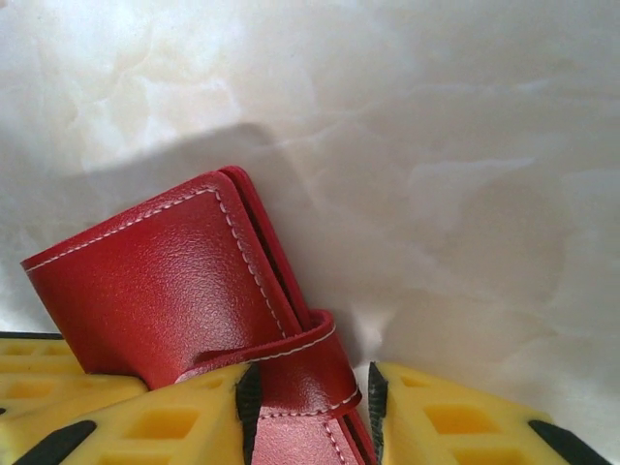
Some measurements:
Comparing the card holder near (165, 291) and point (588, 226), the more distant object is the card holder near (165, 291).
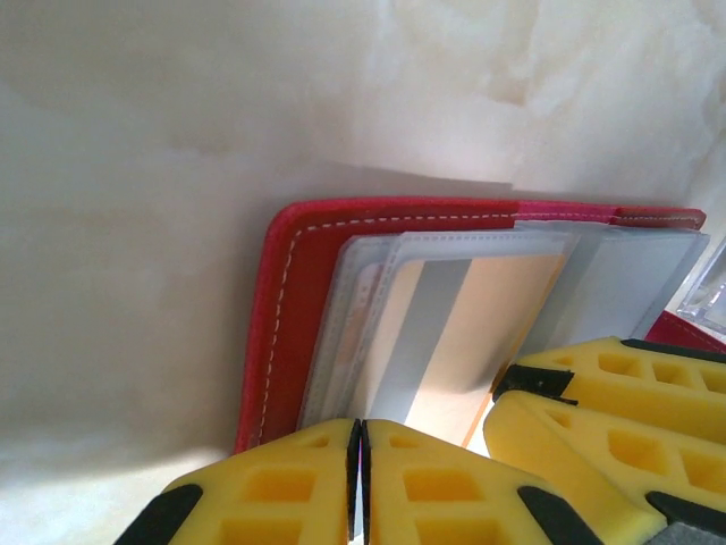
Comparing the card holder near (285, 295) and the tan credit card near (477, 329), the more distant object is the tan credit card.
